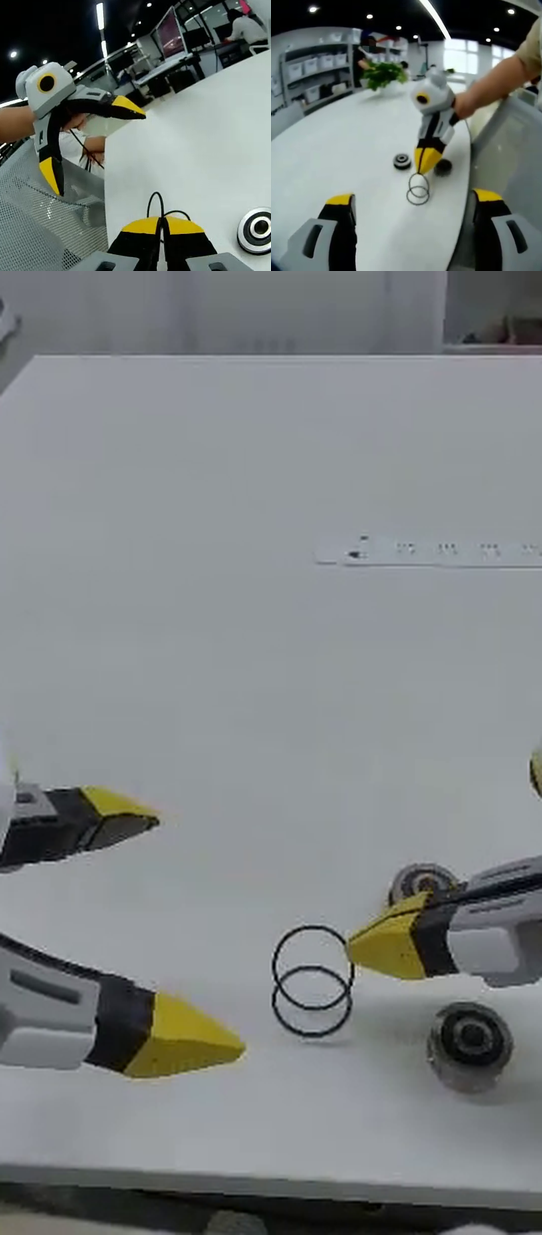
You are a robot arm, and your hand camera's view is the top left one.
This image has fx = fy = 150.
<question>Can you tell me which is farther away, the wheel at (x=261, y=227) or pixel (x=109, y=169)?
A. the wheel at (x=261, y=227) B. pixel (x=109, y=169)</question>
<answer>B</answer>
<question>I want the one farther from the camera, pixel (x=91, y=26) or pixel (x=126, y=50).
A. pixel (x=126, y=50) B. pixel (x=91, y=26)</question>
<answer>A</answer>
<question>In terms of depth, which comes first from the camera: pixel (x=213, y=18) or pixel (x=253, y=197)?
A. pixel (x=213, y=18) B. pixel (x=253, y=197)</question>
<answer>B</answer>
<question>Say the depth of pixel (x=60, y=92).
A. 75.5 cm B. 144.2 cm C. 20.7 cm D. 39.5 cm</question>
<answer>C</answer>
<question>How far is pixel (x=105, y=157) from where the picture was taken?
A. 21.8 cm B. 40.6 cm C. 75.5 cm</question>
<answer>B</answer>
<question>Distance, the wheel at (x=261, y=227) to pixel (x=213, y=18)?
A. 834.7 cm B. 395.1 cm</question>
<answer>B</answer>
